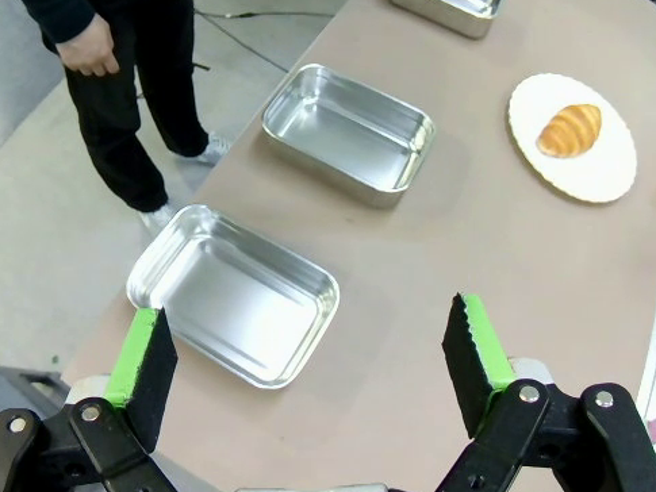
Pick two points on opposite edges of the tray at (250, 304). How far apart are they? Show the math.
Real size ≈ 13.0 cm
Opposite edges: (198, 350), (264, 240)
Size in pixels = √((264 − 198)² + (350 − 240)²) = 128 px
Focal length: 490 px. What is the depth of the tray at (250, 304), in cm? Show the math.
Distance from the camera = focal length × real size ÷ size in pixels = 490 × 13.0 ÷ 128 = 49.8 cm
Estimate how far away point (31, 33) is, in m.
1.981
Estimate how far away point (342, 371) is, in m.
0.467
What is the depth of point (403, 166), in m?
0.588
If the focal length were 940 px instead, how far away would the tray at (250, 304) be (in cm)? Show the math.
Distance from the camera = focal length × real size ÷ size in pixels = 940 × 13.0 ÷ 128 = 95.5 cm
